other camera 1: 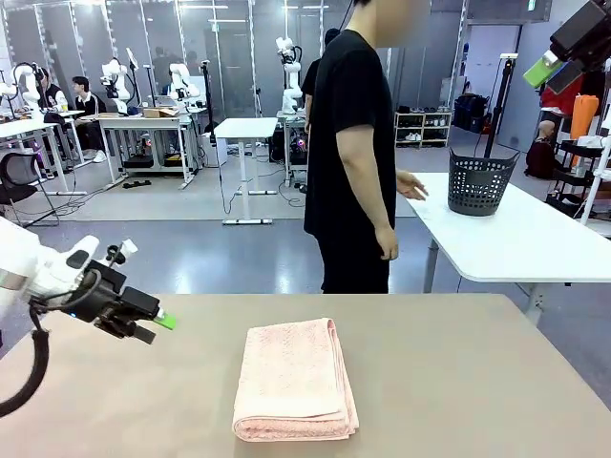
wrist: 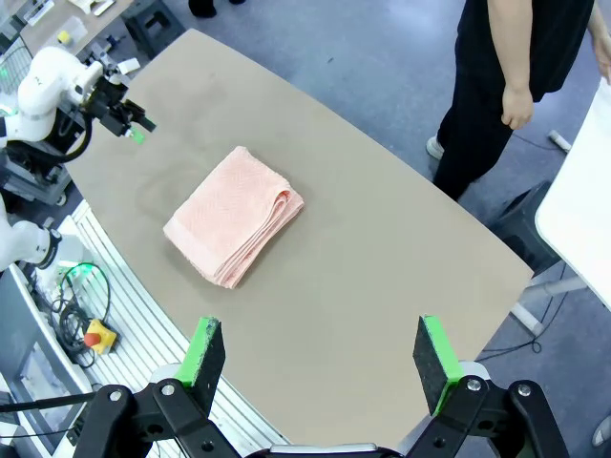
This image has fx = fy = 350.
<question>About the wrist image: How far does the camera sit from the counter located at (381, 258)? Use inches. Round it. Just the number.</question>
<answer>27</answer>
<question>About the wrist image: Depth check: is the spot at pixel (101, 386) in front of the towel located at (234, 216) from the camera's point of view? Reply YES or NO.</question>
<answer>NO</answer>
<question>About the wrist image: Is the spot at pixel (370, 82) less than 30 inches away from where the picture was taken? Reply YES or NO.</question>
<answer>NO</answer>
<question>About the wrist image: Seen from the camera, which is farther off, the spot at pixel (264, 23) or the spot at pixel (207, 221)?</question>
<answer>spot at pixel (264, 23)</answer>
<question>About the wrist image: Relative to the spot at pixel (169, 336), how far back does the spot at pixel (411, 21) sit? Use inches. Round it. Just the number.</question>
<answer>43</answer>
